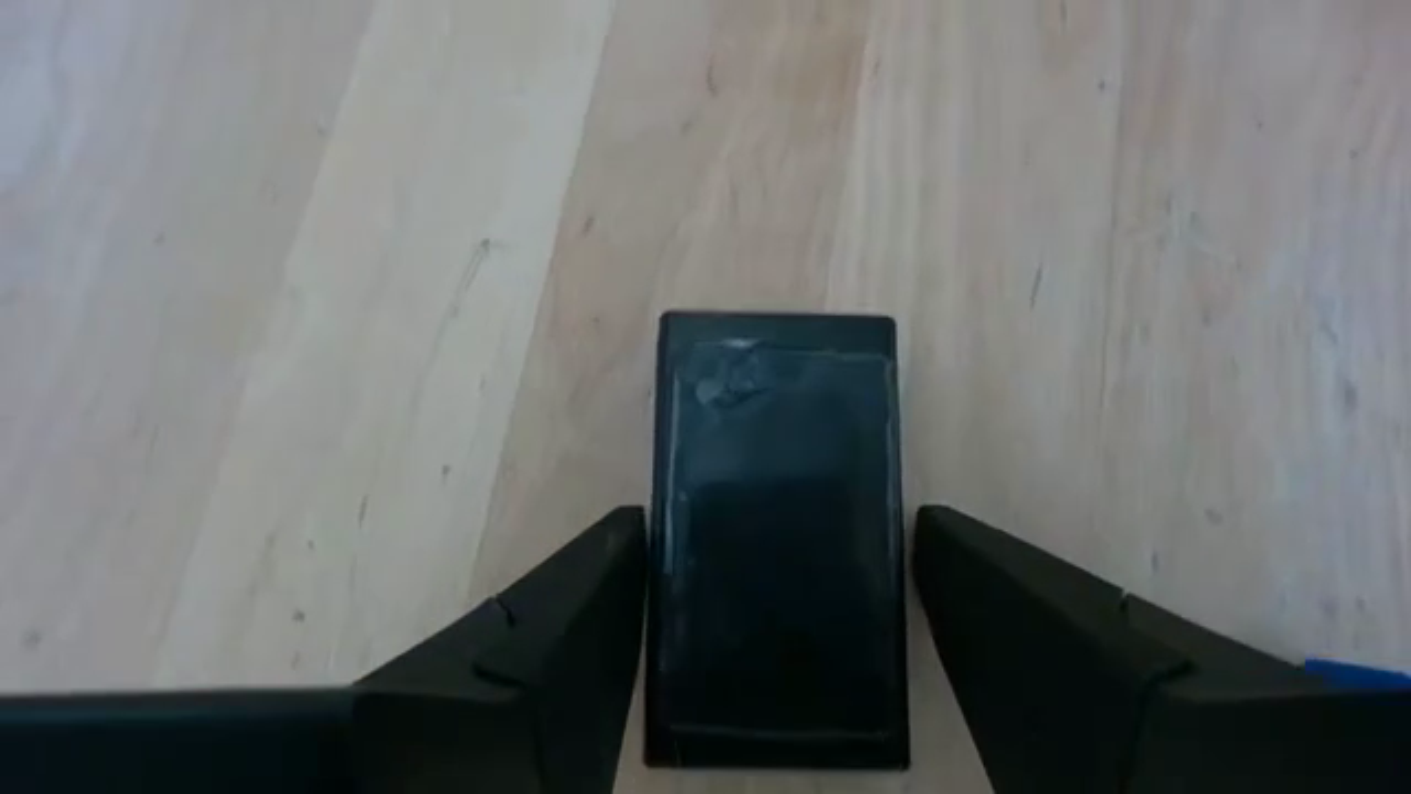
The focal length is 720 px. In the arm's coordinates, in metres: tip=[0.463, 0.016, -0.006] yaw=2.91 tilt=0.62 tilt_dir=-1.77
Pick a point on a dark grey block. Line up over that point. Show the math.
Dark grey block: at (777, 541)
Where the gripper would land: (777, 529)
Offset right in the image ≈ -0.001 m
Offset up in the image ≈ -0.002 m
Image right, in the arm's axes = (cos(yaw), sin(yaw)) = (cos(2.91), sin(2.91)) = (-0.973, 0.230)
Image up, in the arm's axes = (-sin(yaw), cos(yaw)) = (-0.230, -0.973)
Move = offset right · image right + offset up · image up = -0.001 · (-0.973, 0.230) + (-0.002) · (-0.230, -0.973) = (0.001, 0.002) m
Goal = tip + move = (0.463, 0.016) + (0.001, 0.002) = (0.464, 0.018) m
Length of the move = √(0.001² + 0.002²) = 0.002 m
Lined up before moving (within 0.02 m)? 0.002 < 0.02, so yes
